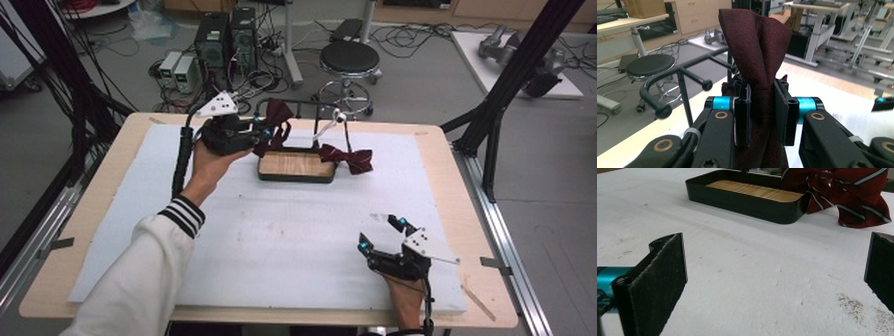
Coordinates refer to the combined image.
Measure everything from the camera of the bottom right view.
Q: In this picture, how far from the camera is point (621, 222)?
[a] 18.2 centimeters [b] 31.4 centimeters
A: b
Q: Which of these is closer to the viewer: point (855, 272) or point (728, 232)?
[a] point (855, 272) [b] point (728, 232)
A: a
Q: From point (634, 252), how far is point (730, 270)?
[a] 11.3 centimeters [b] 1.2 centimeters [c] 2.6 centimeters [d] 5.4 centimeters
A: a
